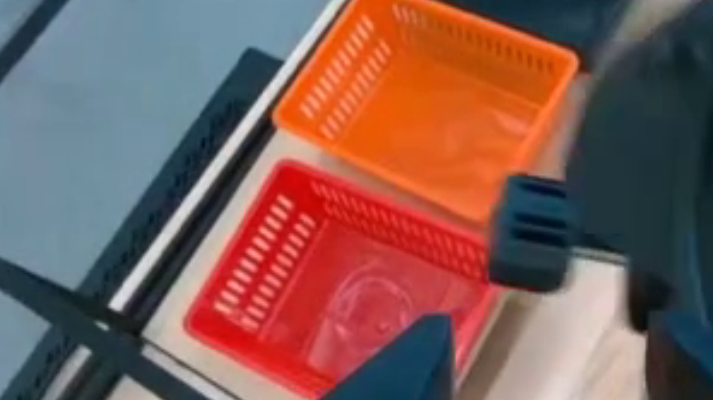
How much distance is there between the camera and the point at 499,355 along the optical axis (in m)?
0.48

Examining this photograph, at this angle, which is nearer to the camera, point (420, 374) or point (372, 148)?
point (420, 374)

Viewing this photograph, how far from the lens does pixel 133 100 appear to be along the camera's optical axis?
180.4 centimetres

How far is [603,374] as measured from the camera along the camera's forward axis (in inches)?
17.88

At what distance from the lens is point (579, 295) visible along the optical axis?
1.568 ft

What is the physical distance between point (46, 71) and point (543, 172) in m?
1.68

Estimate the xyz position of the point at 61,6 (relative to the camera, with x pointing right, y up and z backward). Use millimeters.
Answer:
(-695, 465, -2005)

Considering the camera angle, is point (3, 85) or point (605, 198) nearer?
point (605, 198)

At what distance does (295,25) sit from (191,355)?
1.32m

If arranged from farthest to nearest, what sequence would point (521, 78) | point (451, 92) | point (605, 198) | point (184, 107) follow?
point (184, 107) → point (451, 92) → point (521, 78) → point (605, 198)

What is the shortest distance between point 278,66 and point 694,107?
2.724ft

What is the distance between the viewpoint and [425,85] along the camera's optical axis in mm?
531

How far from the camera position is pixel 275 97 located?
1.956 feet

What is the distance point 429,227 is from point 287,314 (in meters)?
0.12

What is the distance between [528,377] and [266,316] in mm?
166

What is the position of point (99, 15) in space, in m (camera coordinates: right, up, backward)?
(-0.589, 0.432, -1.946)

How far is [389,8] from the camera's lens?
19.77 inches

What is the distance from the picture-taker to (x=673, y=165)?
0.604 feet

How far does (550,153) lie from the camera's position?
1.624 ft

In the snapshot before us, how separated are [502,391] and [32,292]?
0.865 ft

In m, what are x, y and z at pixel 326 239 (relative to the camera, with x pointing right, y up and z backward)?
(-0.017, -0.026, -0.508)

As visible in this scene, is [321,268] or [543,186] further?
[321,268]

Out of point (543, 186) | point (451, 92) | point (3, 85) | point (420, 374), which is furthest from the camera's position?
point (3, 85)
